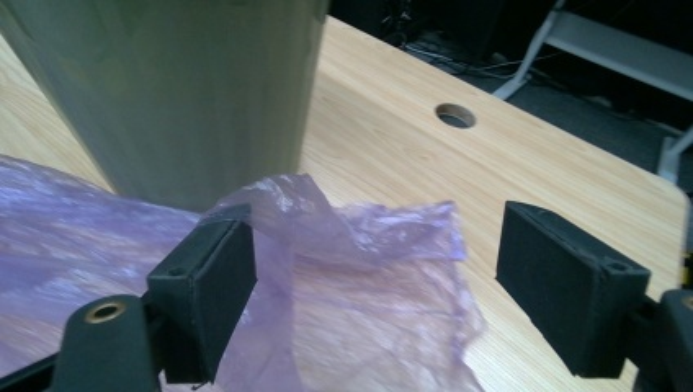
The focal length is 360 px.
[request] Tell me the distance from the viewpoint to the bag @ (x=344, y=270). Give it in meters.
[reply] 0.256 m from the camera.
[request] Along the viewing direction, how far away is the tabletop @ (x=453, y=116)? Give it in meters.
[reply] That's 0.422 m.
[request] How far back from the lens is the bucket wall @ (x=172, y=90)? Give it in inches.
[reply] The depth is 6.9 in.
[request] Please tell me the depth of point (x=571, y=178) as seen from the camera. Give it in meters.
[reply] About 0.371 m from the camera.
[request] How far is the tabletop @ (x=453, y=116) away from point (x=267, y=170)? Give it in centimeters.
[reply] Just about 25.6 cm.
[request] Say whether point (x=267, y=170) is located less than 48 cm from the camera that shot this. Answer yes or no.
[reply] yes
